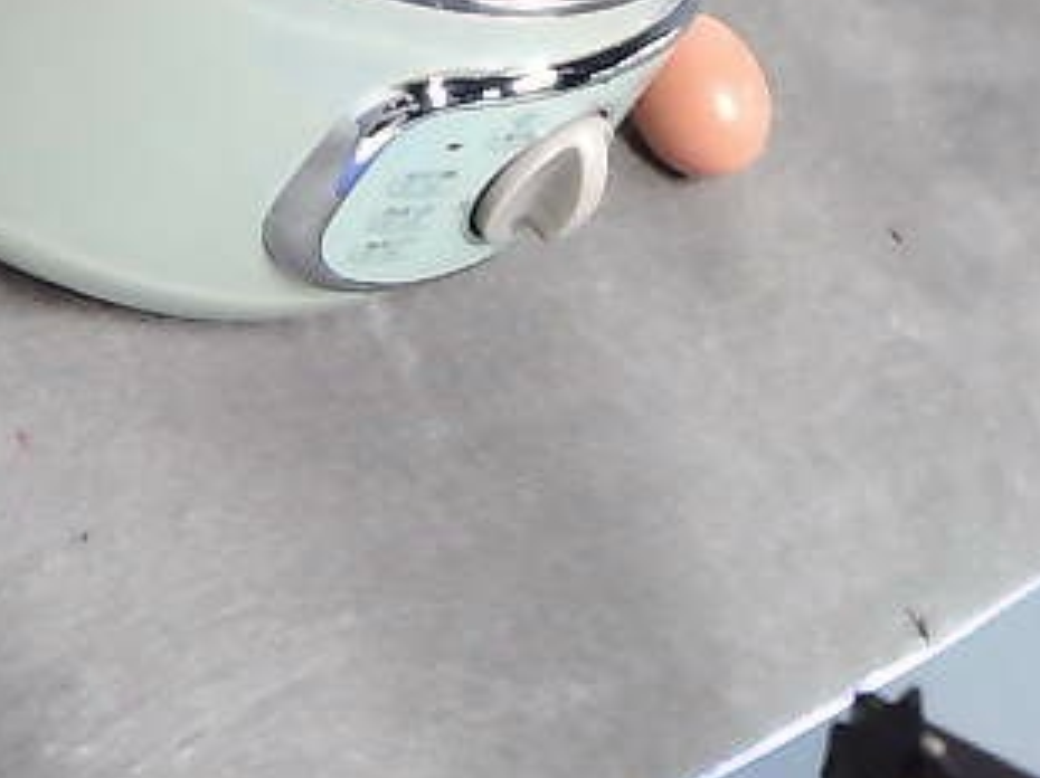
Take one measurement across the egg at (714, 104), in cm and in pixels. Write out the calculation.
Physical size ≈ 4.7 cm
Opposite edges: (672, 169), (750, 51)
Size in the image = √((750 − 672)² + (169 − 51)²) = 141 px
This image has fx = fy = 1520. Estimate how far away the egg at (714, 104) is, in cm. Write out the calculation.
Distance from the camera = focal length × physical size / size in the image = 1520 × 4.7 / 141 = 50.7 cm
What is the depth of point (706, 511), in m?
0.452
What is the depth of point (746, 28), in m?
0.576
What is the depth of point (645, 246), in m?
0.495
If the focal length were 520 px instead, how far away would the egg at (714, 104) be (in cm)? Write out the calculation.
Distance from the camera = focal length × physical size / size in the image = 520 × 4.7 / 141 = 17.3 cm
